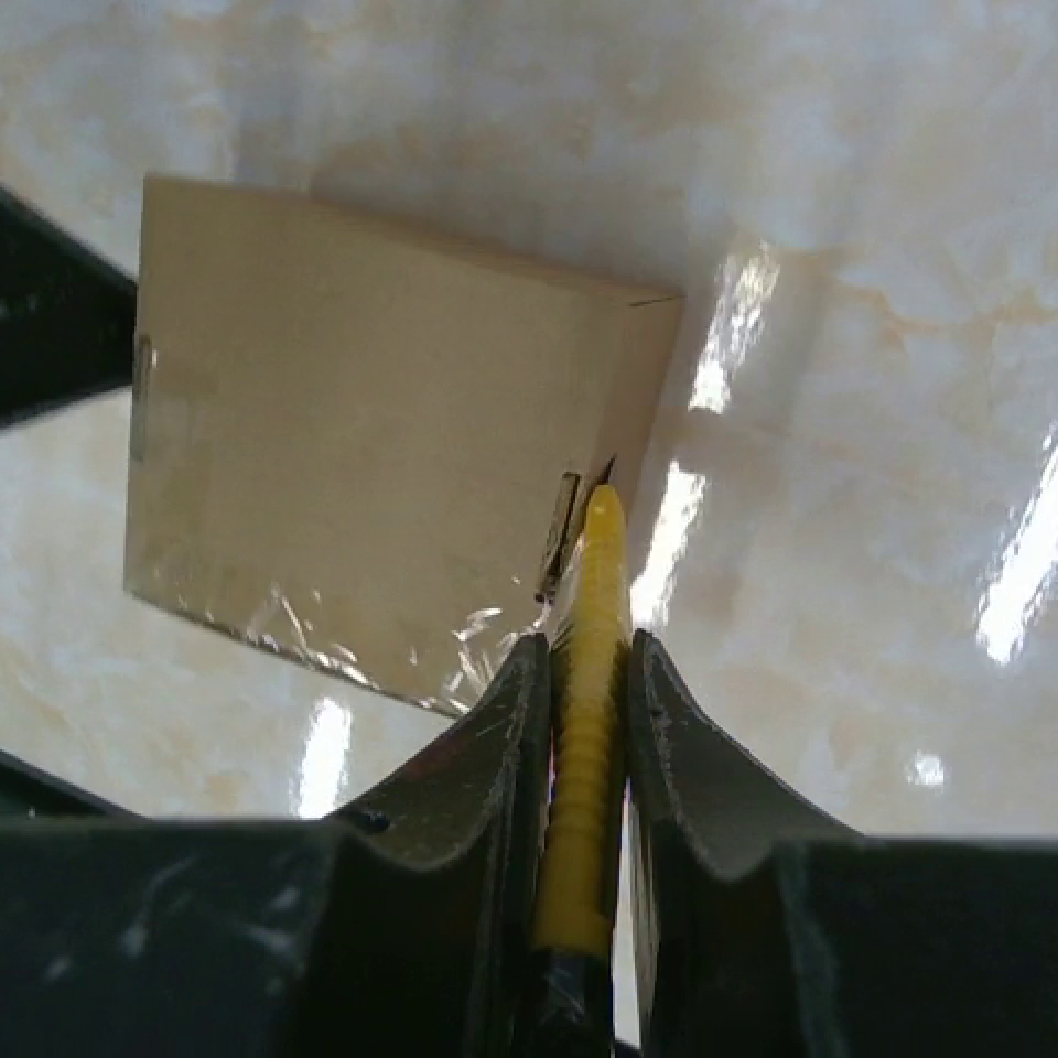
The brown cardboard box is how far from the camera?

The depth is 0.186 m.

